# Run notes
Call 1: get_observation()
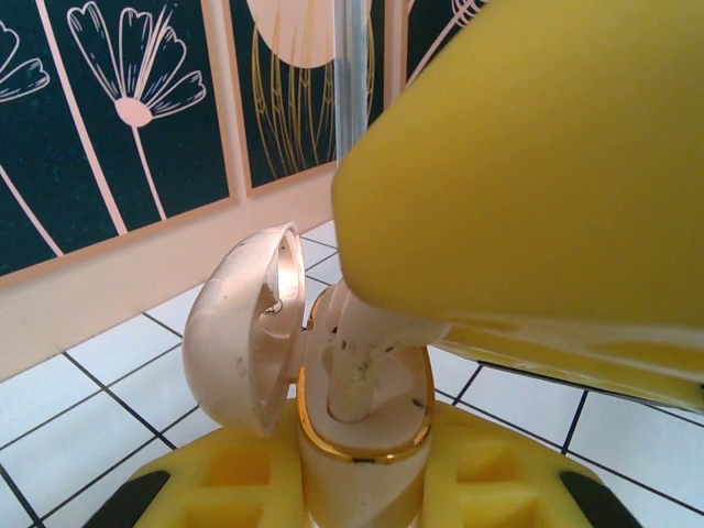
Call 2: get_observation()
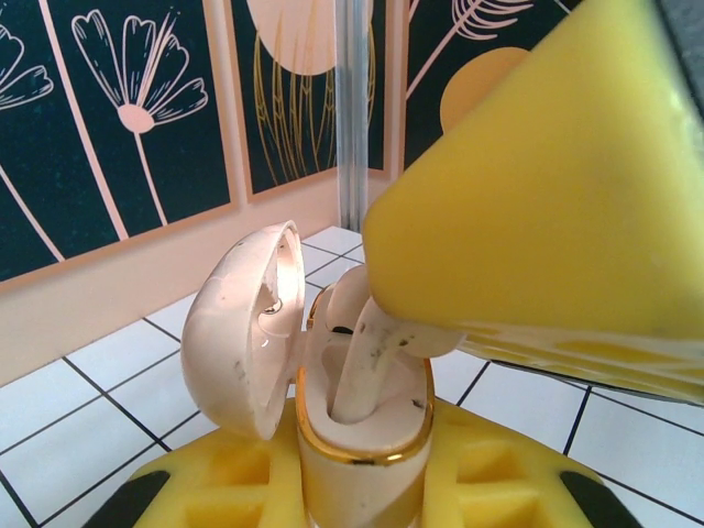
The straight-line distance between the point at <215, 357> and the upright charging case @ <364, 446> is 3 centimeters.
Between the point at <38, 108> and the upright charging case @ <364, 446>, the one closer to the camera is the upright charging case @ <364, 446>.
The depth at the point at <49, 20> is 41 centimeters.
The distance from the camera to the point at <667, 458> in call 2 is 37 centimeters.
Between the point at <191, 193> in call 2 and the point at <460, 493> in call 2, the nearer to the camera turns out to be the point at <460, 493> in call 2.
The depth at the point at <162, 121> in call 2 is 52 centimeters.
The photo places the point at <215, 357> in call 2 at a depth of 7 centimeters.
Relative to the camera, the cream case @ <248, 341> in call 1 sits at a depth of 7 centimeters.
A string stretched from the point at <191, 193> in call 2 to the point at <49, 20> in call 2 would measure 23 centimeters.
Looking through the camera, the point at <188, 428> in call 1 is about 40 centimeters away.
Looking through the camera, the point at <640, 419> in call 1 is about 40 centimeters away.
